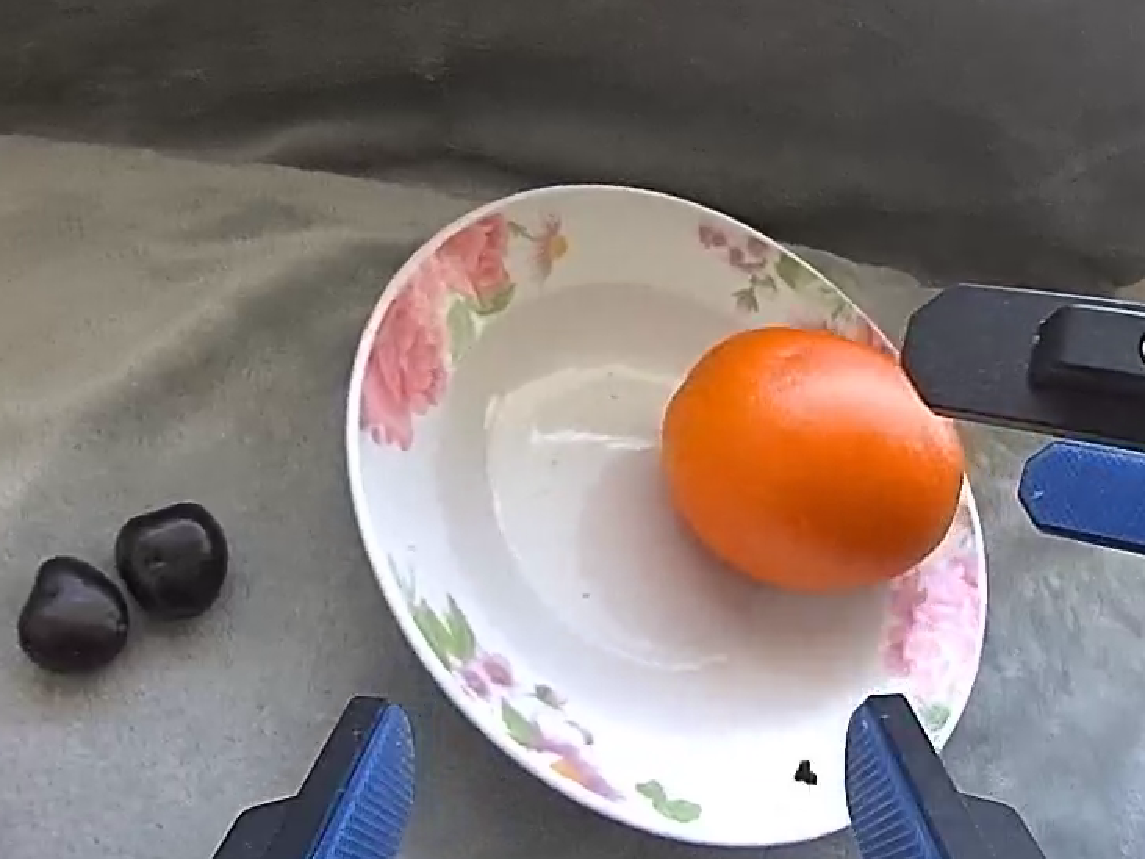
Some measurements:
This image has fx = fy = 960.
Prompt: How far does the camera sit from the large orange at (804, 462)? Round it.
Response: 0.22 m

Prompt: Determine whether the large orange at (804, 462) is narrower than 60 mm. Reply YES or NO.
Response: NO

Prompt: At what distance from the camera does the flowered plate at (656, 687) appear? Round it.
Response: 0.23 m

